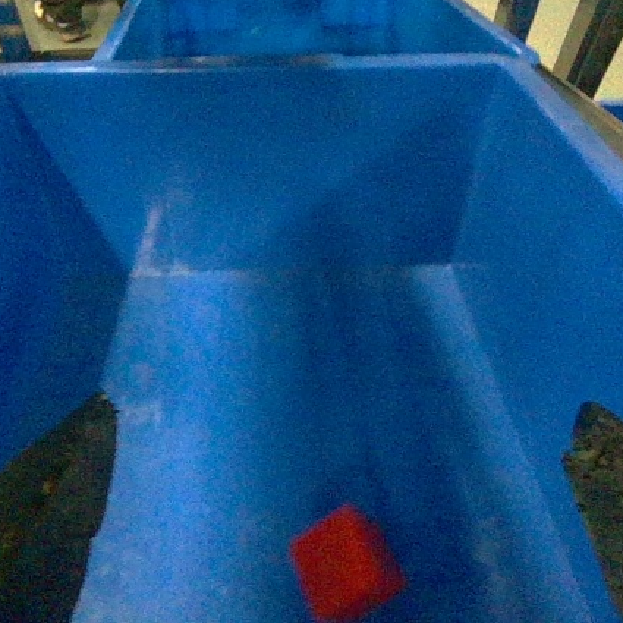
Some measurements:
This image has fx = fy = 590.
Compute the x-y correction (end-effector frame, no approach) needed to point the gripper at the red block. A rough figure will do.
0.01 meters right and 0.17 meters down.
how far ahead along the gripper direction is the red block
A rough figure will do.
0.09 meters.
